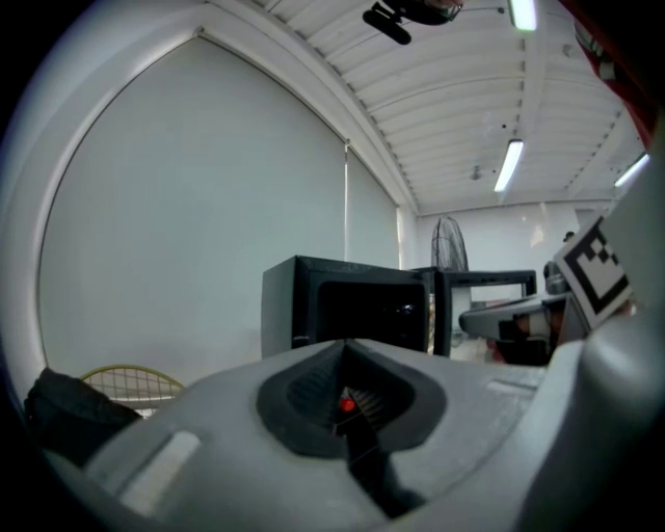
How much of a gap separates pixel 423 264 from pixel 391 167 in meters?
2.166

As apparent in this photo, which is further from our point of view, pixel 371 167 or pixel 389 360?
pixel 371 167

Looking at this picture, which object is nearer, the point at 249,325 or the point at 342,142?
the point at 249,325

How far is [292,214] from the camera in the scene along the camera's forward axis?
0.957 meters

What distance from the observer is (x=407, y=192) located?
2.637m

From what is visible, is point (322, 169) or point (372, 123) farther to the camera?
point (372, 123)

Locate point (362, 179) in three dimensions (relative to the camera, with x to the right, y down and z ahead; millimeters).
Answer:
(277, -1032, 1778)

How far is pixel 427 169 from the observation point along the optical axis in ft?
7.291

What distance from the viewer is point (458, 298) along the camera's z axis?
0.355 meters

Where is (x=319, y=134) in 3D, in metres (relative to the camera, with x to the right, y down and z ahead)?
(-0.185, -1.182, 1.191)

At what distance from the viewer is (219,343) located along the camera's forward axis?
0.563 metres

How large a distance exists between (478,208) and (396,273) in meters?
3.948

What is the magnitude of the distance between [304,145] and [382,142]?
3.964 ft

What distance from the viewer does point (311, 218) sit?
109.0 centimetres

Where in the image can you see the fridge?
[343,307]

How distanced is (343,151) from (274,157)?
0.962 meters

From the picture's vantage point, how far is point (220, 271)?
0.610 metres

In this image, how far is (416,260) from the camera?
10.322ft
